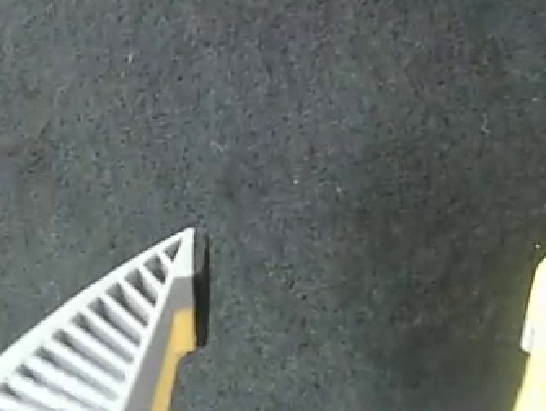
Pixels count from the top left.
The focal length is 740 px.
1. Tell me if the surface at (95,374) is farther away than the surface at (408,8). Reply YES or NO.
NO
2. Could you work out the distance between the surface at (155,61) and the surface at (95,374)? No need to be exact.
10 centimeters
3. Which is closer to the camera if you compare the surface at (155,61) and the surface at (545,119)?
the surface at (545,119)
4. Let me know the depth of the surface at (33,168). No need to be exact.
19 centimeters
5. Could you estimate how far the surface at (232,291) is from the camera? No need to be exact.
17 centimeters
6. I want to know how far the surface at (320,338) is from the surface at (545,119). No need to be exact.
6 centimeters
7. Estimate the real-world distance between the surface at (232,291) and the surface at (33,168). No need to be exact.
6 centimeters
